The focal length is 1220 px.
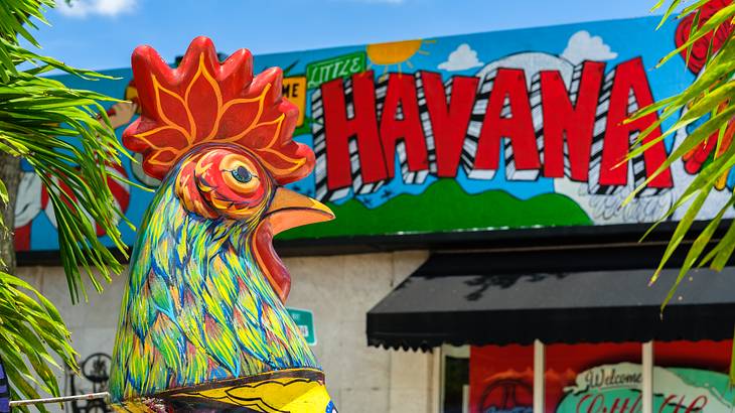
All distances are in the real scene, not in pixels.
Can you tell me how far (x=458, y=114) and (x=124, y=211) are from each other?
3.58m

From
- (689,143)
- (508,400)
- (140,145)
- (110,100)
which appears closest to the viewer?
(689,143)

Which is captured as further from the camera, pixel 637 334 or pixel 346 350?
pixel 346 350

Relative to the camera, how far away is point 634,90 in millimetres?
10305

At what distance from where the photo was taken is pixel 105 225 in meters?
5.77

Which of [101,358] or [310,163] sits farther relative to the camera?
[101,358]

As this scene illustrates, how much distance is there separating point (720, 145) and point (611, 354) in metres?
7.00

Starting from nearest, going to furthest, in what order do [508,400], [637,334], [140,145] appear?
[140,145]
[637,334]
[508,400]

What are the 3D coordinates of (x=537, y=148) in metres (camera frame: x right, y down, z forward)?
(1.47, -0.50, 10.56)

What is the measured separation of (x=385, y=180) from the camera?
1099cm

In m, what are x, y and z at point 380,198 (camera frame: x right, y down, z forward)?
(0.11, -0.07, 10.98)

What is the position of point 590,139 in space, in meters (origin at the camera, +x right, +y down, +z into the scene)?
(1.90, -0.57, 10.42)

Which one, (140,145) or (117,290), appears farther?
(117,290)

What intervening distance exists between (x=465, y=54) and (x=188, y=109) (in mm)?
7224

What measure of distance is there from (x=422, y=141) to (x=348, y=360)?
2099 mm

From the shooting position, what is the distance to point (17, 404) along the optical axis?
14.0ft

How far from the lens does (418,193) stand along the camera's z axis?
1087cm

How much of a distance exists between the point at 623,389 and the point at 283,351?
7.06 meters

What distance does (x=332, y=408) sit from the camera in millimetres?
3805

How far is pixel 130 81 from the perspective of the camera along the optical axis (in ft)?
39.2

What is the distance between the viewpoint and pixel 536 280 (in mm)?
9961

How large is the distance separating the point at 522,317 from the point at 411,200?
1930 mm

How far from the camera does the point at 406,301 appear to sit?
397 inches
